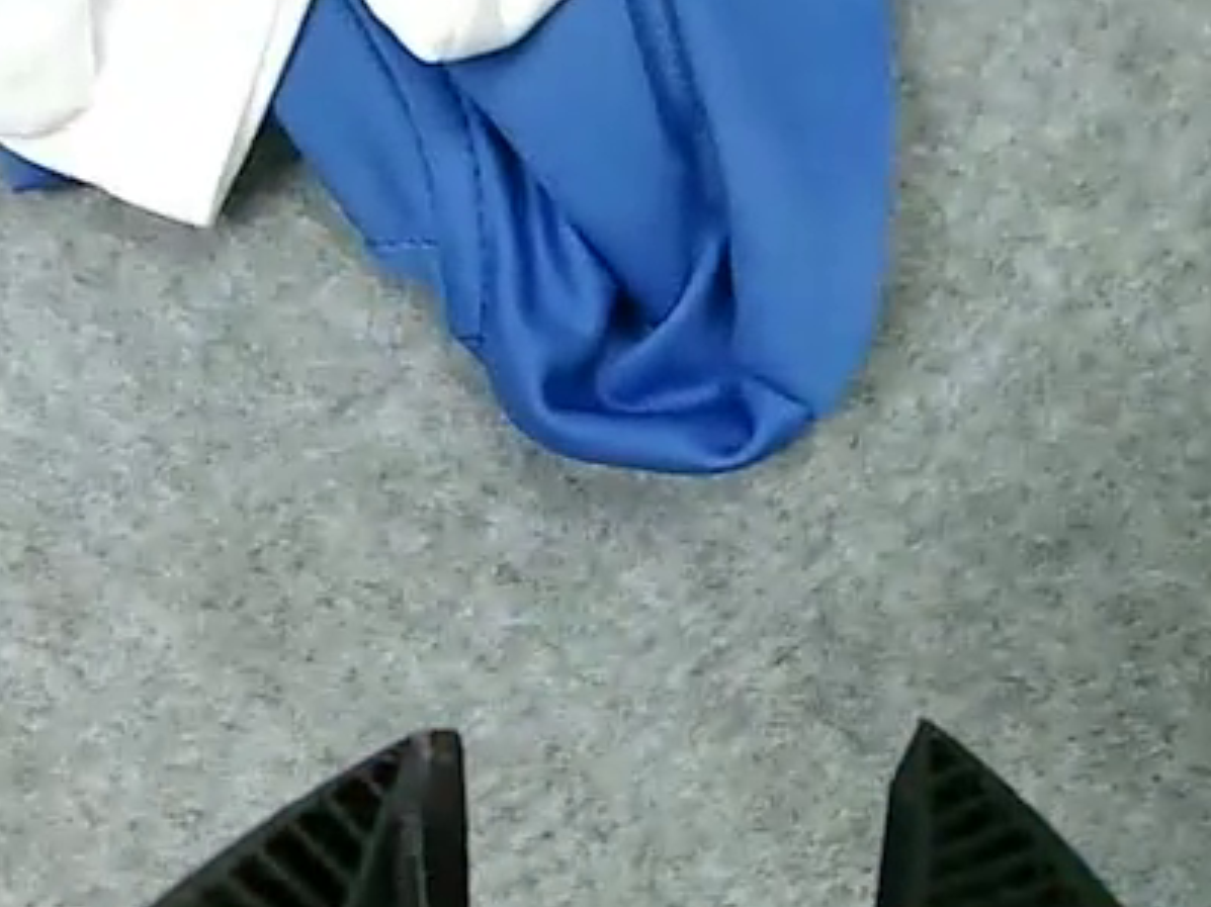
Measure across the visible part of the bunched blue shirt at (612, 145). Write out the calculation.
True size ~ 9.0 cm
Opposite edges: (282, 126), (891, 161)
Size in the image = sqrt((891 - 282)**2 + (161 - 126)**2) = 610 px
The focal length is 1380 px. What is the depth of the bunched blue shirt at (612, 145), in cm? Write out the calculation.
Distance = focal length * true size / size in the image = 1380 * 9.0 / 610 = 20.4 cm
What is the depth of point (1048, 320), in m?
0.218
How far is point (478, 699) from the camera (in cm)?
23.9
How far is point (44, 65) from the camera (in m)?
0.211
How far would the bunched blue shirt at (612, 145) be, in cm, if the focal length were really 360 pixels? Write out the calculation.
Distance = focal length * true size / size in the image = 360 * 9.0 / 610 = 5.3 cm
